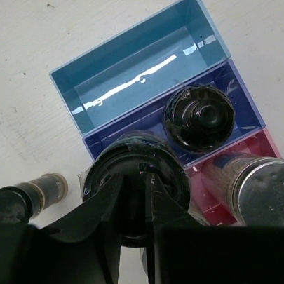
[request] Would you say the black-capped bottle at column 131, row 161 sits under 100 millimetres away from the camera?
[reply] No
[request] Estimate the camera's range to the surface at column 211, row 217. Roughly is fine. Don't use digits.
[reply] Three hundred forty-one millimetres
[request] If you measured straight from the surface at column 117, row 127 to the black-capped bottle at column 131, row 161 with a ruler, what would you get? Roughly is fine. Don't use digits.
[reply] One hundred seventy-one millimetres
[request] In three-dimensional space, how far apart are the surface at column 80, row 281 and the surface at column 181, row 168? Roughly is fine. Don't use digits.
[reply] One hundred seven millimetres
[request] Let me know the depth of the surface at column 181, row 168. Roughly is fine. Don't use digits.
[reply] One hundred fifty-eight millimetres
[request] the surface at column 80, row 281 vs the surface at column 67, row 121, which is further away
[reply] The surface at column 67, row 121
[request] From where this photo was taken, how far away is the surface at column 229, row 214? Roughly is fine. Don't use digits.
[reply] Three hundred forty millimetres
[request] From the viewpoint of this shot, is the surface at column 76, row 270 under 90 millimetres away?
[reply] Yes
